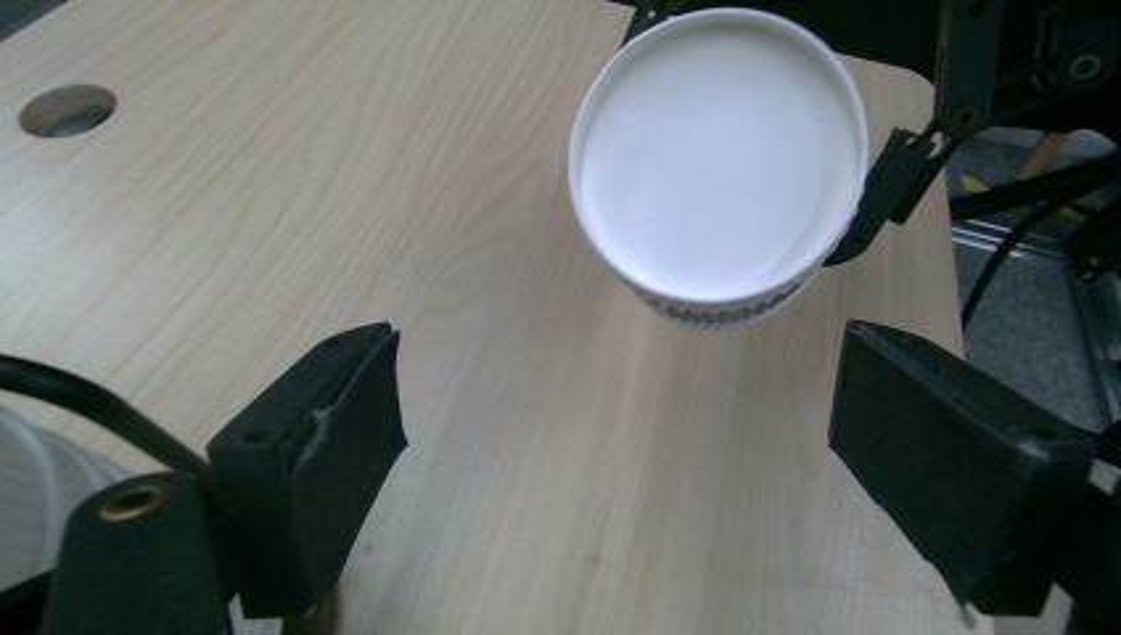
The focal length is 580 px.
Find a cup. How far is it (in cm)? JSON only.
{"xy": [717, 146], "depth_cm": 11.6}
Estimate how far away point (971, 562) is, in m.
0.068
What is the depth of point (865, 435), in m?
0.085
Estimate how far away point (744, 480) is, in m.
0.241
